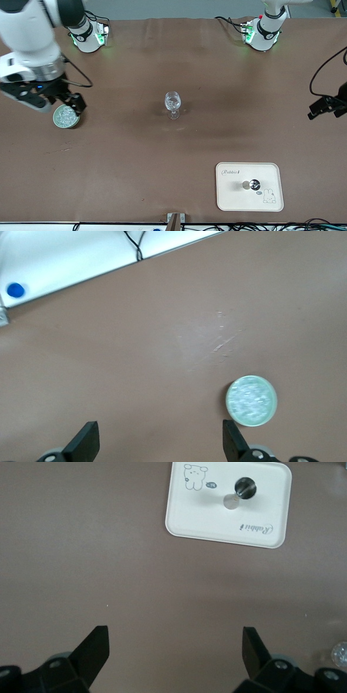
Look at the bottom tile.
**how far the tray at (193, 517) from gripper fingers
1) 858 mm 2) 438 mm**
2) 438 mm

